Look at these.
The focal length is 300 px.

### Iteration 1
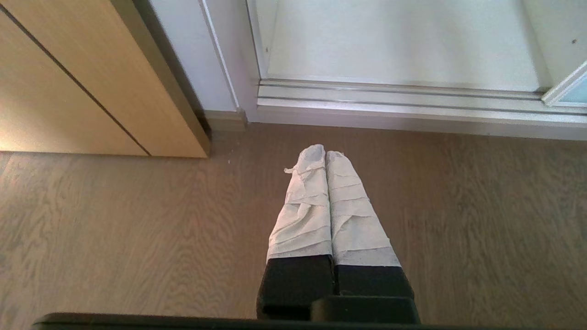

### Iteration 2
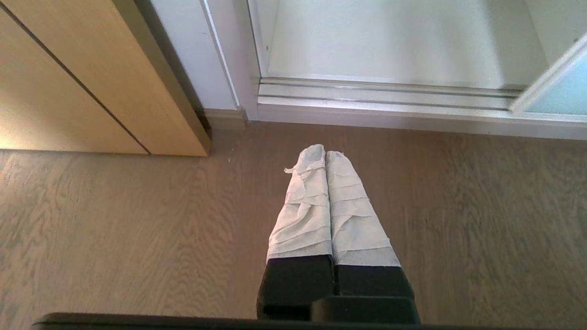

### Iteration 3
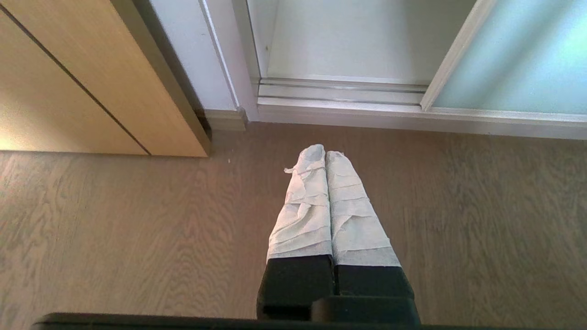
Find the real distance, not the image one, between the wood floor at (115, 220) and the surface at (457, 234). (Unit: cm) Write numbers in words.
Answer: Eighty-five centimetres
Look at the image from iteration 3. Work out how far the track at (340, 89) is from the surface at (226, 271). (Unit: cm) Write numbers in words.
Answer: Fifty-five centimetres
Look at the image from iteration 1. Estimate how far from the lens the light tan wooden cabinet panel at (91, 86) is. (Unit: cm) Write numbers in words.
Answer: Fifty-four centimetres
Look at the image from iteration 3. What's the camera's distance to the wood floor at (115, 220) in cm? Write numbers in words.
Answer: Seventy-five centimetres
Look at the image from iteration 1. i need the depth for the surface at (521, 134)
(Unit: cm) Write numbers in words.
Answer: Eighty-two centimetres
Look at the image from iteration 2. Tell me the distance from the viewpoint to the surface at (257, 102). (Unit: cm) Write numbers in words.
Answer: Eighty-one centimetres
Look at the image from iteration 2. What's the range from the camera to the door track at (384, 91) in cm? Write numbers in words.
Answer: Eighty-one centimetres
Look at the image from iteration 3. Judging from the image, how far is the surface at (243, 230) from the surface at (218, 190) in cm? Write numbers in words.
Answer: Thirteen centimetres
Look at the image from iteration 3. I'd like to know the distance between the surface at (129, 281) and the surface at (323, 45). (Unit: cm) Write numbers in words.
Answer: Eighty-one centimetres
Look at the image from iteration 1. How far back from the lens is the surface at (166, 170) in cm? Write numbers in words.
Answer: Eighty-one centimetres
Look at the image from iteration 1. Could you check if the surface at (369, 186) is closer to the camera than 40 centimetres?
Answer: No
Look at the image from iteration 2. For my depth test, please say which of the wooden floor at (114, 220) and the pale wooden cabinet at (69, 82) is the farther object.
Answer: The wooden floor
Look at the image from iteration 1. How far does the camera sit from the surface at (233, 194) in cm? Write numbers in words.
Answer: Seventy-eight centimetres
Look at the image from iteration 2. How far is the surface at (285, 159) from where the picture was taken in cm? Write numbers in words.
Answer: Eighty-one centimetres
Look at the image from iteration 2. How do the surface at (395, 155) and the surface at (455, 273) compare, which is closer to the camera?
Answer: The surface at (455, 273)
